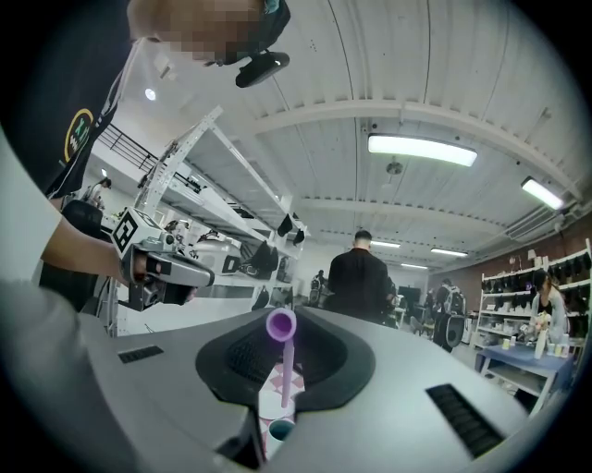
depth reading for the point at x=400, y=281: 478 cm
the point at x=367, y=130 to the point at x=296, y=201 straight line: 201 cm
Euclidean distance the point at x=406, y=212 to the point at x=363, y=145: 174 cm
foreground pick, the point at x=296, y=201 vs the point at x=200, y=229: the point at x=296, y=201
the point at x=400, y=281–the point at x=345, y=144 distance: 571 cm
